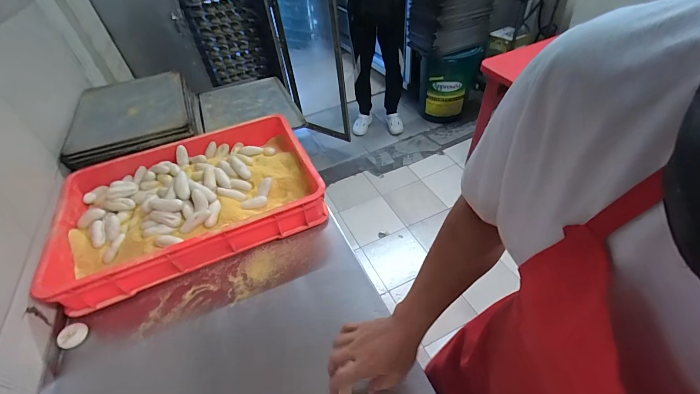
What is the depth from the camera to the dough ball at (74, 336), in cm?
62.9
